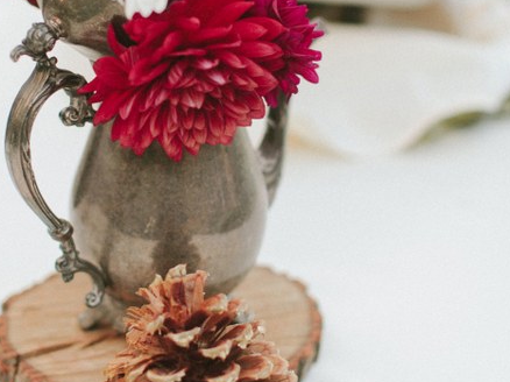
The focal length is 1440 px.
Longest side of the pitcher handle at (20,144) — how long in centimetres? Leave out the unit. 13.1
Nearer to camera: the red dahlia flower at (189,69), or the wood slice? red dahlia flower
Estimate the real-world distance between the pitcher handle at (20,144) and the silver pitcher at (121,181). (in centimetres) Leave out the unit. 5.2
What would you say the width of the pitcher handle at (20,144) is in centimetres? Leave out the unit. 4.2
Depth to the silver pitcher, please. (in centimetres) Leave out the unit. 68.6
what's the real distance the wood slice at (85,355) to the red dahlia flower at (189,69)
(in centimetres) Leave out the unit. 18.8
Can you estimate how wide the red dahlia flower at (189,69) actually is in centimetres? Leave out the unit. 8.0
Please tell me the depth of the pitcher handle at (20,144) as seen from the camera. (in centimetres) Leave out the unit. 66.5
